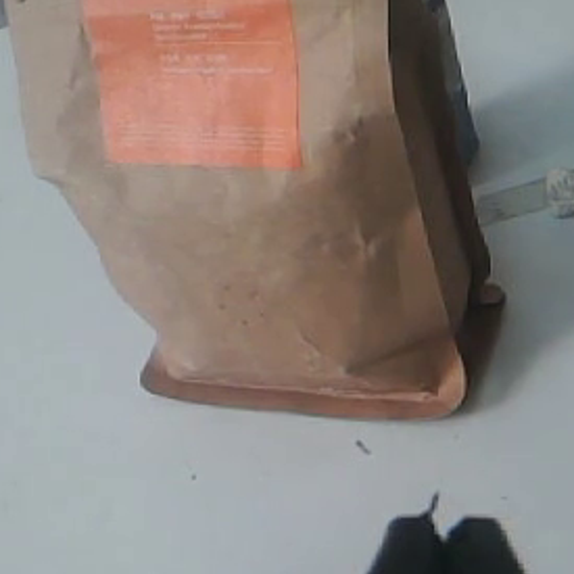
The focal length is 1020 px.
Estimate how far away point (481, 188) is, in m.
0.427
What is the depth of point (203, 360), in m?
0.311
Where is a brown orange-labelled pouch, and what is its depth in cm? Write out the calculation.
Location: (257, 136)
Edges: (57, 183), (442, 80)
Size in pixels = √((442 - 57)² + (183 - 80)²) = 399 px
True size ≈ 10.5 cm
Depth = focal length · true size / size in pixels = 1020 · 10.5 / 399 = 26.8 cm
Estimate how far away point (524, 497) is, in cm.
29.5
